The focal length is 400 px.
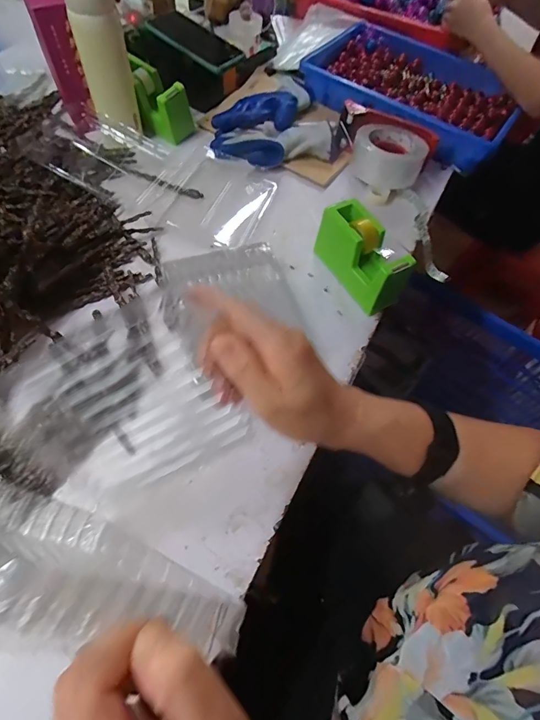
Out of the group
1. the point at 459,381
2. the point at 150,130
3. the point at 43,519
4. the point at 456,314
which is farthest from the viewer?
the point at 459,381

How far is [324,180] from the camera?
0.628 metres

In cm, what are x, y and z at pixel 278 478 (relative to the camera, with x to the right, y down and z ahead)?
(0.8, 12.0, 40.3)

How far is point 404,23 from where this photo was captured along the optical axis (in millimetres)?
735

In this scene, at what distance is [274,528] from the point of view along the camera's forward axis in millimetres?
382

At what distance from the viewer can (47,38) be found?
1.751 feet

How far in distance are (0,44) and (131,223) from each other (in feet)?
1.773

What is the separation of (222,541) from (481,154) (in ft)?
2.203

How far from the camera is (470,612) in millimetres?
242

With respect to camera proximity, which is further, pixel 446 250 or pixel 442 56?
pixel 446 250

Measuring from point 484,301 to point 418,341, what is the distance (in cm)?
62.3

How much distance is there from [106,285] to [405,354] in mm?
905

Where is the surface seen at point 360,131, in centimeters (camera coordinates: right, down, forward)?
(13.5, -34.3, 59.7)

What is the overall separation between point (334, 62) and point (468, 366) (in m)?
0.786

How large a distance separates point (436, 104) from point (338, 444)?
2.334 feet

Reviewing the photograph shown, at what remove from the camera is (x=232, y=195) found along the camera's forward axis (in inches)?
23.72

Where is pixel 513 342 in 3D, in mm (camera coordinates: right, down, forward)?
(575, -42, 941)

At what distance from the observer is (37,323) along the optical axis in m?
0.411

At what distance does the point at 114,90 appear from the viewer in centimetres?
57.0

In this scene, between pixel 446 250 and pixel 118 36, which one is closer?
pixel 118 36

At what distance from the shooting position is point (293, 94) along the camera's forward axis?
68.7cm

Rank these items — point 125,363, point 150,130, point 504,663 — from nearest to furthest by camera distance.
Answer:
1. point 504,663
2. point 125,363
3. point 150,130

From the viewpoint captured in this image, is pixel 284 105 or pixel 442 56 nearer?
pixel 284 105
